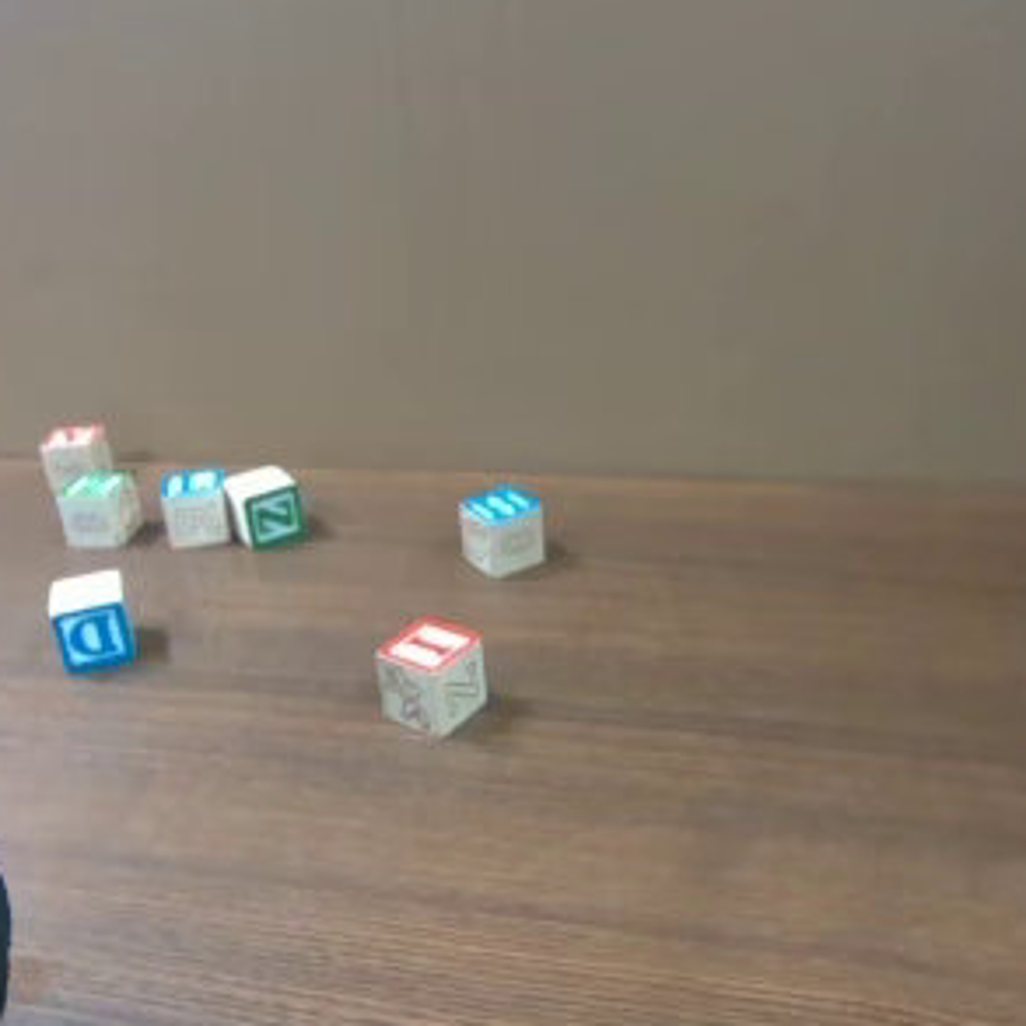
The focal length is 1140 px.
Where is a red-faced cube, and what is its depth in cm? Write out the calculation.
Position in the image: (432, 656)
Opposite edges: (430, 621), (430, 733)
Size in pixels = 733 - 621 = 112 px
Physical size ≈ 4.2 cm
Depth = focal length * physical size / size in pixels = 1140 * 4.2 / 112 = 42.8 cm
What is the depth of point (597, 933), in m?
0.331
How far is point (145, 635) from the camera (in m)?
0.505
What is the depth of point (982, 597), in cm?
49.2
